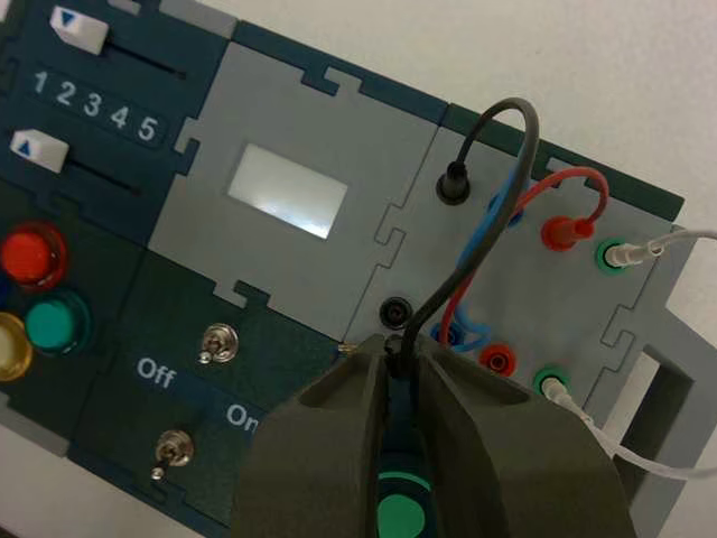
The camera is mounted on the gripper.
1. Could you check if the empty black socket @ (393,311) is closer to the camera than 3 in? Yes or no?
no
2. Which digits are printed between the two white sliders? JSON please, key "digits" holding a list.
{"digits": [1, 2, 3, 4, 5]}
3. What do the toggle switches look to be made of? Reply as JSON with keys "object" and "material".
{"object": "toggle switches", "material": "metal"}
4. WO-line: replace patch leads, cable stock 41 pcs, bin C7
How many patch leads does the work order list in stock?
41 pcs
5. How far is pixel (440,376) from me, looking through this camera? (in inches) A rough figure will do. Number only.
4
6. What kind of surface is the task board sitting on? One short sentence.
It's on a plain, pale, flat surface.
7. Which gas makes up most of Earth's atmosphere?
Nitrogen
